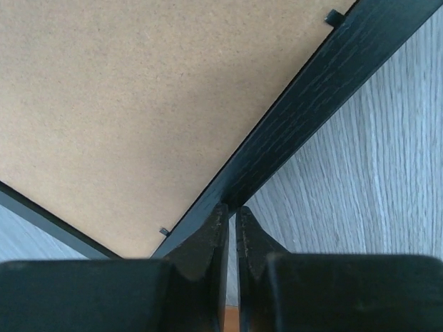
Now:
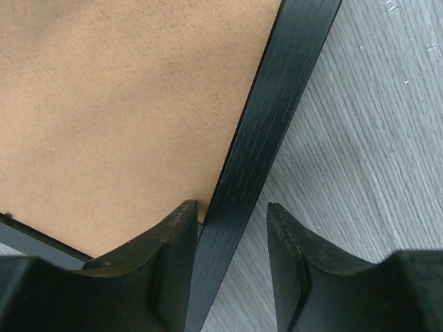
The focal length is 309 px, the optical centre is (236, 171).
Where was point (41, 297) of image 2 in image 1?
on the gripper
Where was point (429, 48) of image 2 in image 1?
out of view
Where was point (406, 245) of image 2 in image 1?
[380, 192]
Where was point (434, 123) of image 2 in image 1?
out of view
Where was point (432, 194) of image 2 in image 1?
[426, 146]
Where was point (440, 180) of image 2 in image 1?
[440, 132]
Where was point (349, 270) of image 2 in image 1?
on the gripper
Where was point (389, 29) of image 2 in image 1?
out of view
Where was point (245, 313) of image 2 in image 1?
hidden
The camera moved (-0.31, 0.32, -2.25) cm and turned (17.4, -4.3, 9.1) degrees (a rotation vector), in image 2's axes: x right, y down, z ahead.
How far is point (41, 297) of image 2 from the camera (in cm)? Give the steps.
Same point in image 1: it moves with the camera, so can't triangulate
Depth ≈ 3.5 cm
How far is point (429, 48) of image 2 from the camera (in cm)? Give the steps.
Same point in image 1: out of view, so can't triangulate
Depth ≈ 12.0 cm
